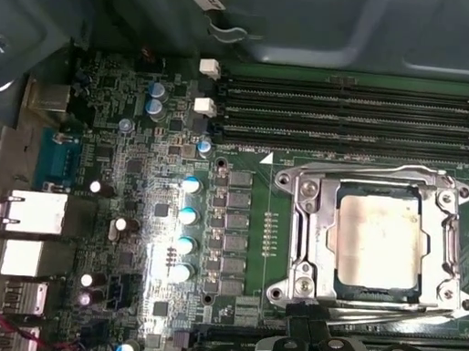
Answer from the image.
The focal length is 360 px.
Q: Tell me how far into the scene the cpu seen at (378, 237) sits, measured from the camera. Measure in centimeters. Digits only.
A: 17.6
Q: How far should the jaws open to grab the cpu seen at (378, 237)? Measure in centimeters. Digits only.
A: 4.2
